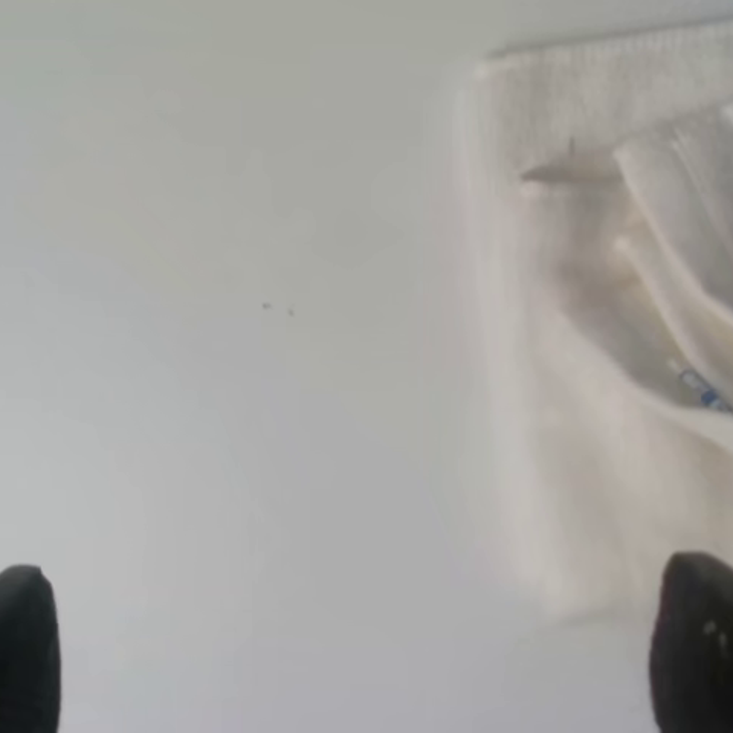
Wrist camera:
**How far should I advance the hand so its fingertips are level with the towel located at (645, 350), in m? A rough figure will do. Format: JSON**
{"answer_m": 0.17}

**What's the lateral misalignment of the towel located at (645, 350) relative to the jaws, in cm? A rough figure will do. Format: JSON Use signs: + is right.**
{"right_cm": 10}

